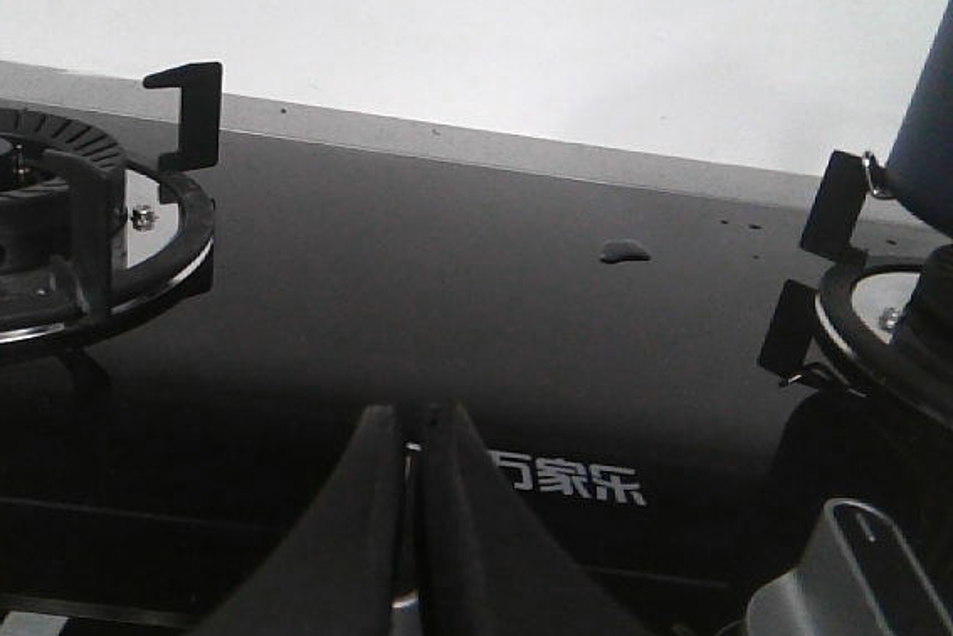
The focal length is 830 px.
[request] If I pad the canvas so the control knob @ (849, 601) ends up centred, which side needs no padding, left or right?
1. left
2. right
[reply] 1. left
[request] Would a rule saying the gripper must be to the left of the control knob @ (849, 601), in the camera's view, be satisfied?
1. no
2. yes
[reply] 2. yes
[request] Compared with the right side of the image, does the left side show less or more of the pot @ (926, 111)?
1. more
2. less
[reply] 2. less
